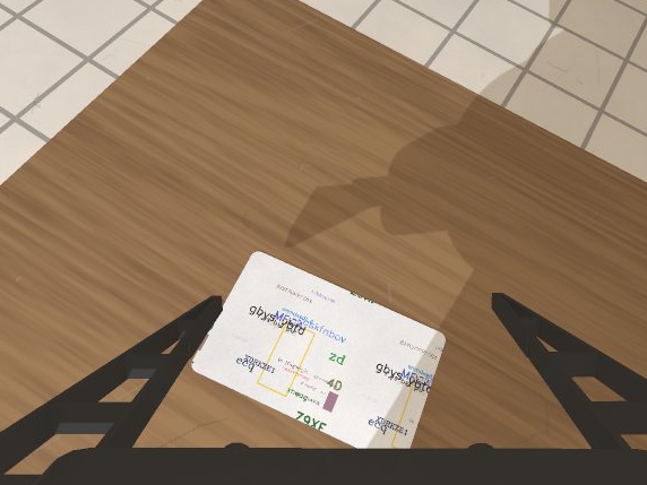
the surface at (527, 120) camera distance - 10.5in
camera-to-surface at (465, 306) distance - 8.7in
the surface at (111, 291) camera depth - 8.2in
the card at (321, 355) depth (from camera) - 8.1in
